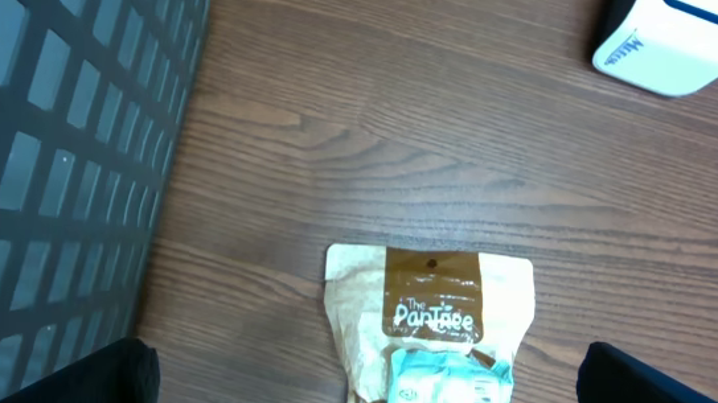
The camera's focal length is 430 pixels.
**Question:** Tell me: the surface at (x=669, y=27) or the surface at (x=540, y=83), which is nearer the camera?
**Answer:** The surface at (x=669, y=27)

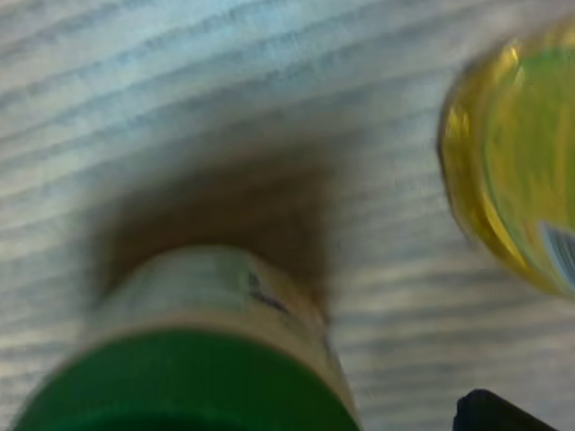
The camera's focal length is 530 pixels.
**Question:** Tell me: the surface at (x=185, y=364) or the surface at (x=328, y=108), which is nearer the camera?
**Answer:** The surface at (x=185, y=364)

